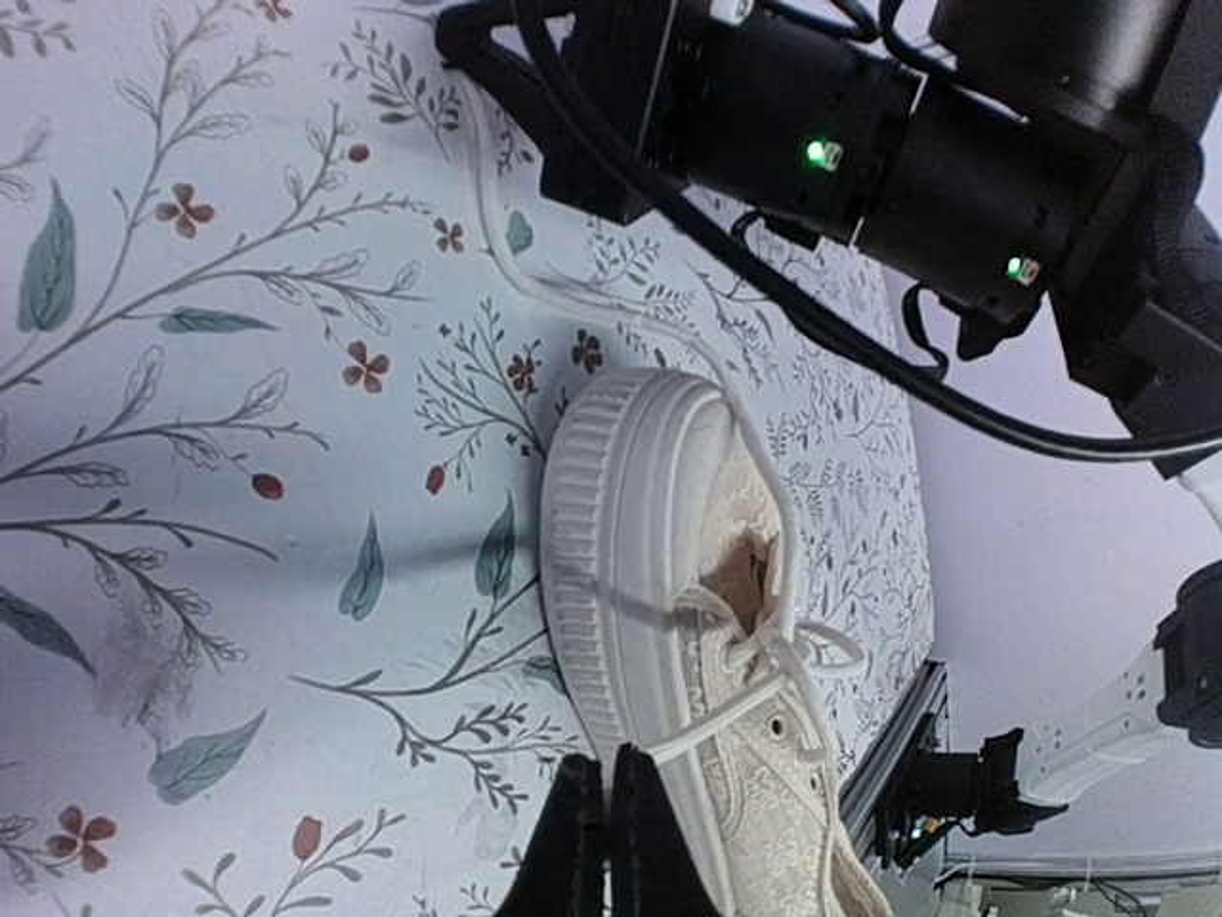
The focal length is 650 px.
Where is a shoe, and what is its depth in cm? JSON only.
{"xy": [684, 658], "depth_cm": 17.6}
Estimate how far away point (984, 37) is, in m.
0.107
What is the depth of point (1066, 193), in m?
0.125
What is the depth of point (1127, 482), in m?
0.546
